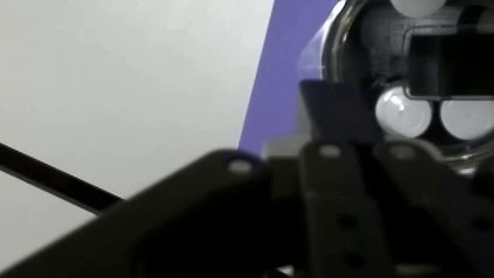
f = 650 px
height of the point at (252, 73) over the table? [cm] 0.0 cm
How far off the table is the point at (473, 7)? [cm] 8.3 cm
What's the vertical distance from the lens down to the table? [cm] 34.0 cm
